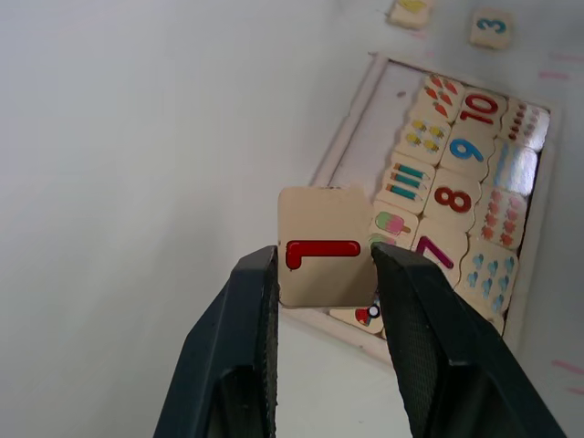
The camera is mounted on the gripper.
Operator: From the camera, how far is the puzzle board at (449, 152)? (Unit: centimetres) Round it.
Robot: 22 centimetres
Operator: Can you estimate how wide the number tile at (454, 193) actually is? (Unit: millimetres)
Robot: 25 millimetres
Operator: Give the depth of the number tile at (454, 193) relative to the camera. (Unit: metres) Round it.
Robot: 0.21 metres
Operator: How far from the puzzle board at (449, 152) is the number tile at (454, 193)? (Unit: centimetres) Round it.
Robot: 3 centimetres
